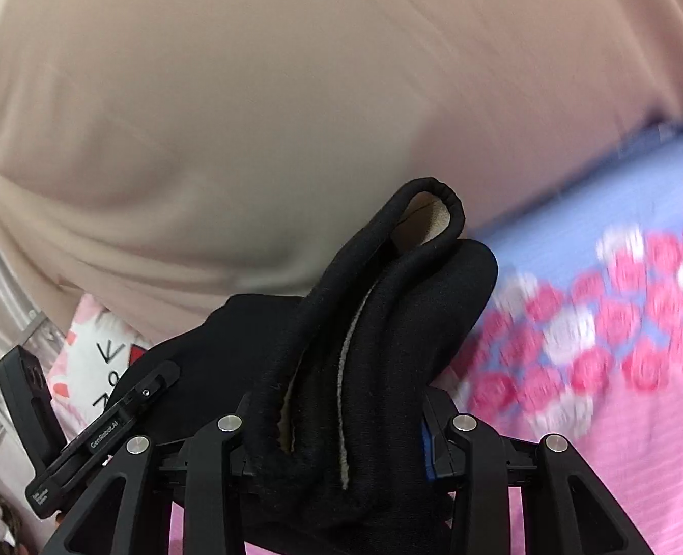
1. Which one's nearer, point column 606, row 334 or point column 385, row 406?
Between point column 606, row 334 and point column 385, row 406, the one closer to the camera is point column 385, row 406.
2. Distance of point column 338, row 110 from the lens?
The photo places point column 338, row 110 at a depth of 18.9 cm.
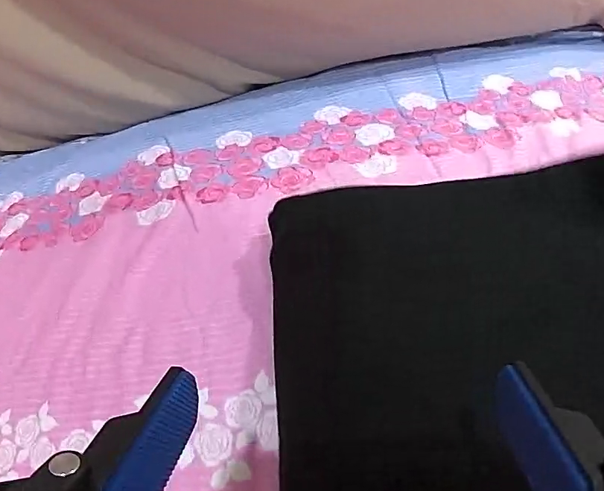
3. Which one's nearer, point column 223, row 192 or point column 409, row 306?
Between point column 223, row 192 and point column 409, row 306, the one closer to the camera is point column 409, row 306.
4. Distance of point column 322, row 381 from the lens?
The photo places point column 322, row 381 at a depth of 21.4 cm.
